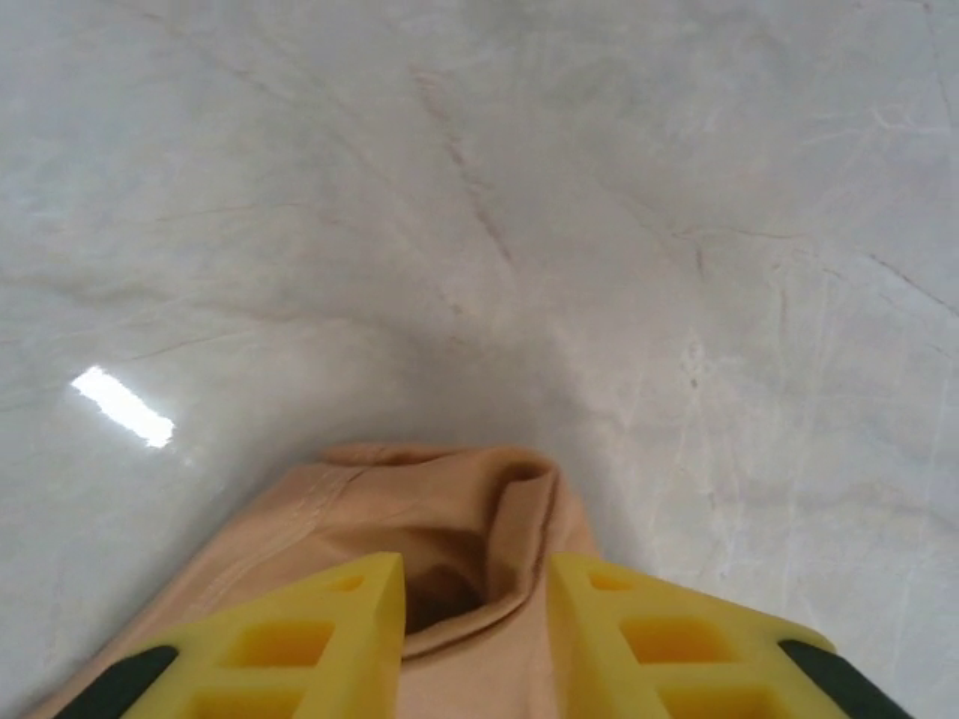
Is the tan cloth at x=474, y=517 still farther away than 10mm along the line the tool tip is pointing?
Yes.
